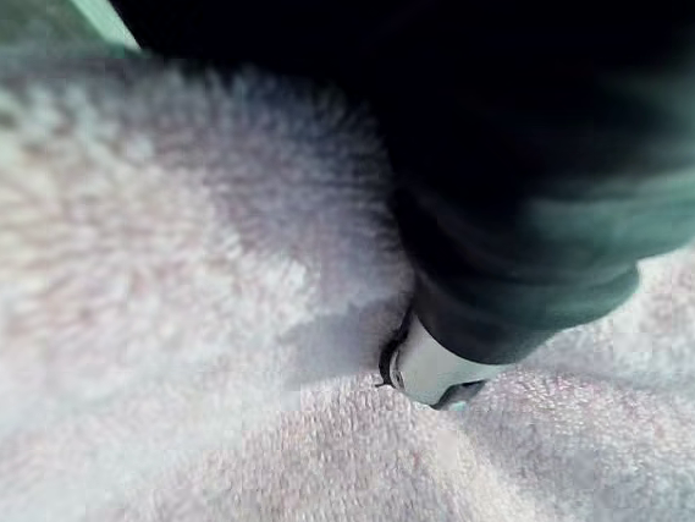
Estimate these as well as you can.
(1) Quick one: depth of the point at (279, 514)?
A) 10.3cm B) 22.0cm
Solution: A) 10.3cm
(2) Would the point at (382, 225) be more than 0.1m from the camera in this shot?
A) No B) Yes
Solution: A) No
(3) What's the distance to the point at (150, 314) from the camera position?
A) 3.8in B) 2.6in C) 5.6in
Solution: B) 2.6in
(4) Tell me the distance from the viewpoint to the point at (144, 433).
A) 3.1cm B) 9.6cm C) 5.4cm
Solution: B) 9.6cm
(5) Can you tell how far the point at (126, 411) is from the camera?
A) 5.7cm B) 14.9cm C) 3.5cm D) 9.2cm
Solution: D) 9.2cm
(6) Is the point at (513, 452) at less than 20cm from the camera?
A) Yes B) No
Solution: A) Yes
